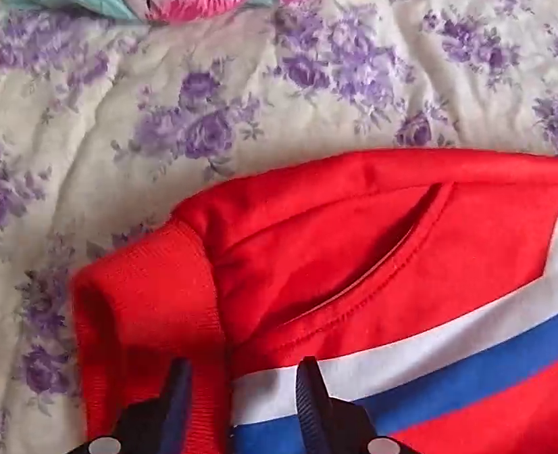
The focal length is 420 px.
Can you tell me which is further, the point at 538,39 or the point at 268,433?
the point at 538,39

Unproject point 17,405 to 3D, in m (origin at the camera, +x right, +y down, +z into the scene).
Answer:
(-0.102, 0.068, 0.128)

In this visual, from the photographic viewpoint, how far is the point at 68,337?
138 millimetres

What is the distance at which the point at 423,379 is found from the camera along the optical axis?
139 mm

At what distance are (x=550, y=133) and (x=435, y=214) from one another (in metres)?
0.119

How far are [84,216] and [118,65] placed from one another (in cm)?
7.5

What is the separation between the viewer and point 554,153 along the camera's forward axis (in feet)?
0.638

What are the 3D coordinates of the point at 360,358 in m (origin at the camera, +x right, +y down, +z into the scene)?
(0.029, 0.045, 0.137)

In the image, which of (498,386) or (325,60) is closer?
(498,386)

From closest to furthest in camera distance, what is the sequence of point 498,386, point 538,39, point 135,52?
point 498,386 → point 135,52 → point 538,39

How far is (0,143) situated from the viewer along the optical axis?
159 millimetres

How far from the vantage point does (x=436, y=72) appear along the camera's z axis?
0.198 m

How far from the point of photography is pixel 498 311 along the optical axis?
0.506ft

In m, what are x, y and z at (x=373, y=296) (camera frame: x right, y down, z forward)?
(0.033, 0.024, 0.141)

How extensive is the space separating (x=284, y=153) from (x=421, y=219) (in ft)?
0.191

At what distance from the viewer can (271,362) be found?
129 mm

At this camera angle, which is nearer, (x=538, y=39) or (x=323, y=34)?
(x=323, y=34)

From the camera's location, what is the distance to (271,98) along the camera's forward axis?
16.8cm

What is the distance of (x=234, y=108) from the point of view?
0.166 metres

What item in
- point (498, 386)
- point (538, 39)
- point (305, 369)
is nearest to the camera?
point (305, 369)

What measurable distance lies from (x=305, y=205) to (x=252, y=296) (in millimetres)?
33

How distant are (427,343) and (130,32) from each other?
0.633 ft
